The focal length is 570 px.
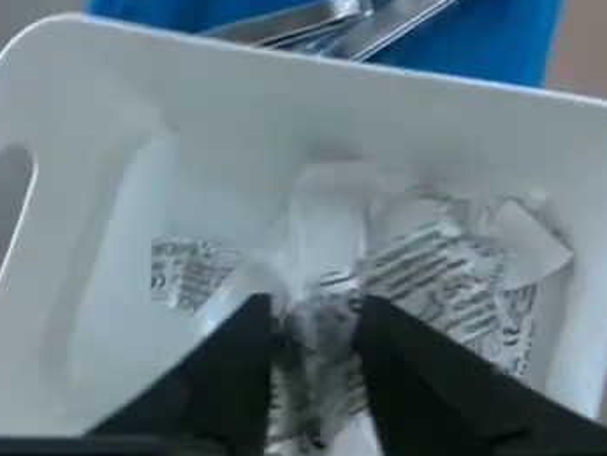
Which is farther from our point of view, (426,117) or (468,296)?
(468,296)

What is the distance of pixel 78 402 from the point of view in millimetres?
220

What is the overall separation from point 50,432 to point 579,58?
234 millimetres

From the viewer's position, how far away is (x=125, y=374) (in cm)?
22.3

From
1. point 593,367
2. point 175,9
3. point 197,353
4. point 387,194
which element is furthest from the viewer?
point 175,9

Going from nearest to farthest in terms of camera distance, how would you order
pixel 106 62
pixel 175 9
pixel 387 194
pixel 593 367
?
pixel 593 367, pixel 106 62, pixel 387 194, pixel 175 9

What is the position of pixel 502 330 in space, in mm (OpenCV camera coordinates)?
(67, 35, 196)

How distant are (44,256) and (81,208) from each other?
0.99 inches

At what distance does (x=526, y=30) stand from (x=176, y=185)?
14.0cm

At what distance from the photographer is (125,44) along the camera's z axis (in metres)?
0.170

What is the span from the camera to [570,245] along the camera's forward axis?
0.650 ft

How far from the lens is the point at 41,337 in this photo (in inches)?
8.42

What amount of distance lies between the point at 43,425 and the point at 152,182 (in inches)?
4.03

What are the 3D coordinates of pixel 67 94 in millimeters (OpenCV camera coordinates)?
(-82, -46, 192)

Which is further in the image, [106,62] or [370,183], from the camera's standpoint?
[370,183]

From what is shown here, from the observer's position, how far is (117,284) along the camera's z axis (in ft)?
0.759

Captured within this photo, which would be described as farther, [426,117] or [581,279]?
[581,279]

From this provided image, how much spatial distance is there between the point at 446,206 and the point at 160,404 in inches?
6.28

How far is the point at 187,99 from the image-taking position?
0.655 ft

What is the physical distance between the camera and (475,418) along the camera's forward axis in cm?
6.4

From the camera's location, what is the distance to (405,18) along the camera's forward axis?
0.736ft

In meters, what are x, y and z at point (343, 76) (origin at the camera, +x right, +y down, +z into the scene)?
(0.010, -0.040, 0.151)

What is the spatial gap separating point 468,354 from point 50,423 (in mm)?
169
